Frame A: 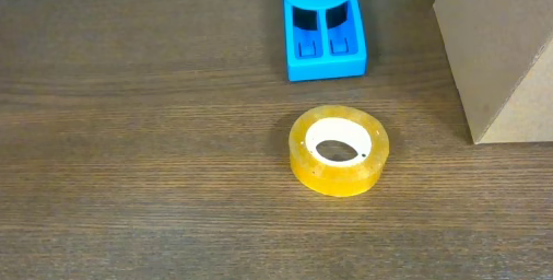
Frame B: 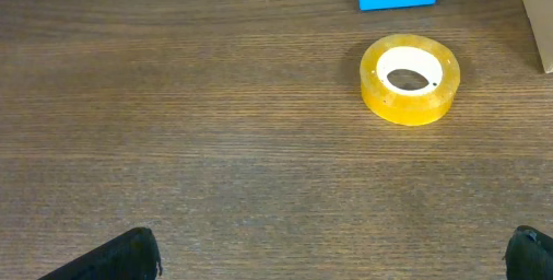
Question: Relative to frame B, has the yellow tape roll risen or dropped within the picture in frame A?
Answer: dropped

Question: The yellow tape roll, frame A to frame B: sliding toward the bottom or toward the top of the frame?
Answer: toward the top

